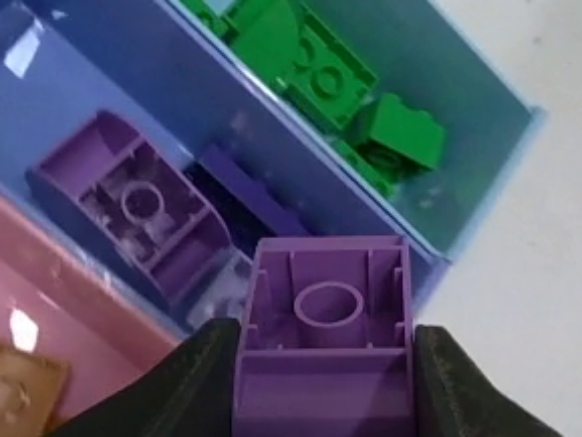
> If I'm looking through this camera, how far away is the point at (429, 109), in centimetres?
31.9 cm
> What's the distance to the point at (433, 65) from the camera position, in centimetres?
30.2 cm
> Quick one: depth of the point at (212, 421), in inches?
4.6 in
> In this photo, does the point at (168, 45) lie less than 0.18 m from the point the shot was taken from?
no
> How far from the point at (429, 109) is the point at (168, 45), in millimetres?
116 mm
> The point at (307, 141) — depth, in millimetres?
251 mm
